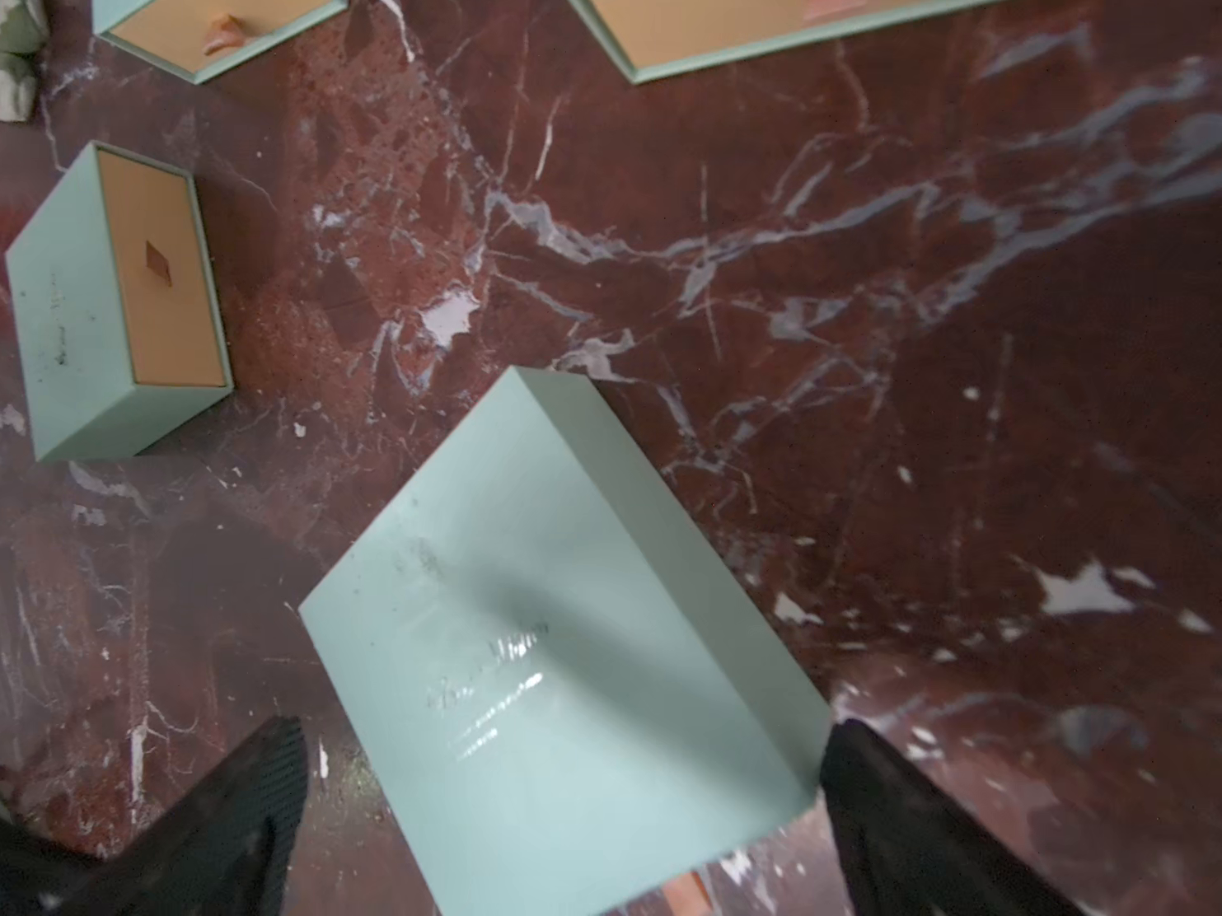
Q1. Compute the depth of the drawer at (167, 303) in camera coordinates. Give it in mm. Leave out the unit.
A1. 211

Q2. Okay, and how long is the drawer at (167, 303) in mm? Leave out the unit.
A2. 86

